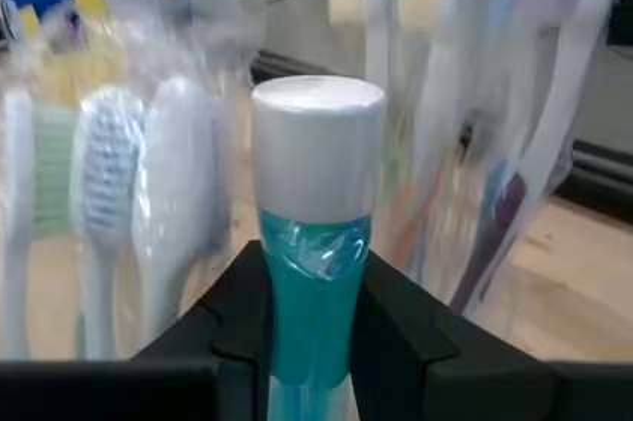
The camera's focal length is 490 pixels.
For the white cap at [318, 112], the width is 21 mm.
The estimated depth of the white cap at [318, 112] from the camera is 74 mm.
Looking through the camera, the toothbrush at [107, 137] is about 94 mm away.
